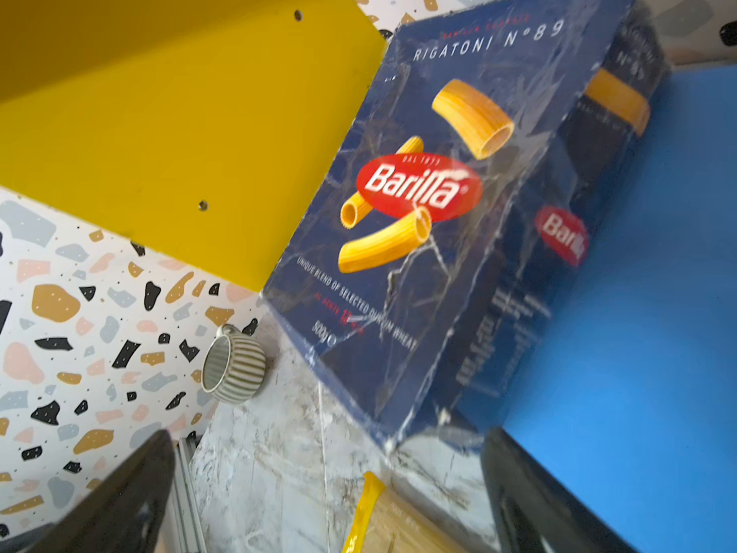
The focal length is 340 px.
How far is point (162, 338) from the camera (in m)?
0.631
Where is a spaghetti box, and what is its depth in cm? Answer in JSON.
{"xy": [434, 255], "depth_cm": 14.9}
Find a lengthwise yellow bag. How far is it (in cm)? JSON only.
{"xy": [393, 531], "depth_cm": 29.8}
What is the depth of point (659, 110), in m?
0.159
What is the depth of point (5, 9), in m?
0.150
